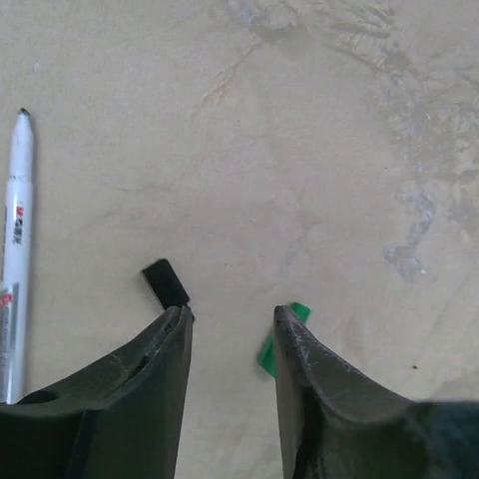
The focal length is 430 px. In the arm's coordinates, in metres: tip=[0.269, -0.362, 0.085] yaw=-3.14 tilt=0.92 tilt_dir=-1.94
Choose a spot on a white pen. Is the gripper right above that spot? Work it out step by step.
White pen: pixel (19, 182)
Where the gripper would land: (177, 291)
Offset right in the image ≈ -0.069 m
Offset up in the image ≈ 0.048 m
Image right, in the arm's axes = (cos(yaw), sin(yaw)) = (cos(-3.14), sin(-3.14)) = (-1.000, -0.002)
Image up, in the arm's axes = (-sin(yaw), cos(yaw)) = (0.002, -1.000)
Move = offset right × image right + offset up × image up = -0.069 × (-1.000, -0.002) + 0.048 × (0.002, -1.000) = (0.069, -0.048) m
Target = tip + move = (0.269, -0.362) + (0.069, -0.048) = (0.338, -0.410) m
Distance to move = √(0.069² + (-0.048)²) = 0.084 m
Lined up (within 0.02 m)? 0.084 ≥ 0.02, so no
